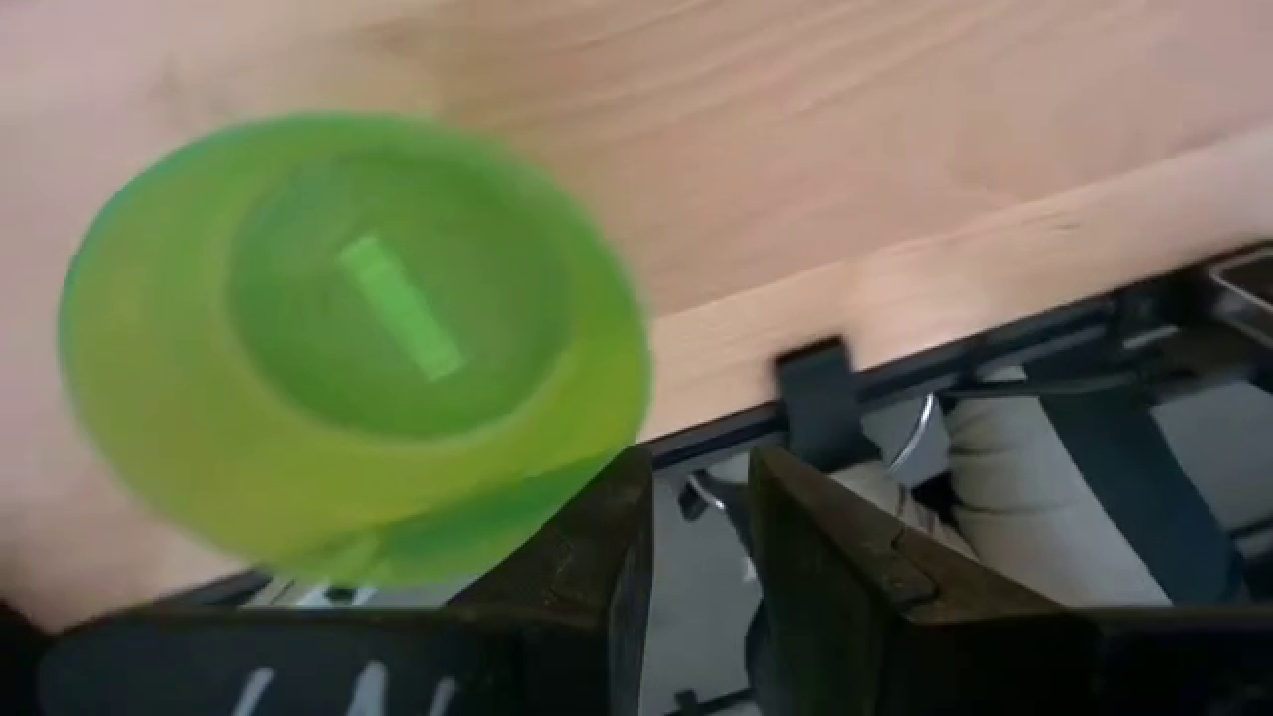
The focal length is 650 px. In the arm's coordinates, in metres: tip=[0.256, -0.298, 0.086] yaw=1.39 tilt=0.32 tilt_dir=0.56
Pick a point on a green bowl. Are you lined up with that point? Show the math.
Green bowl: pixel (359, 341)
Going straight down, the gripper lands at: (609, 262)
Error right in the picture ≈ -0.070 m
Error up in the picture ≈ -0.016 m
Picture right, in the arm's axes = (cos(yaw), sin(yaw)) = (cos(1.39), sin(1.39)) = (0.180, 0.984)
Picture up, in the arm's axes = (-sin(yaw), cos(yaw)) = (-0.984, 0.180)
Move = error right × picture right + error up × picture up = -0.070 × (0.180, 0.984) + (-0.016) × (-0.984, 0.180) = (0.003, -0.072) m
Goal = tip + move = (0.256, -0.298) + (0.003, -0.072) = (0.259, -0.370) m
Distance to move = √(0.003² + (-0.072)²) = 0.072 m
Lined up (within 0.02 m)? 0.072 ≥ 0.02, so no
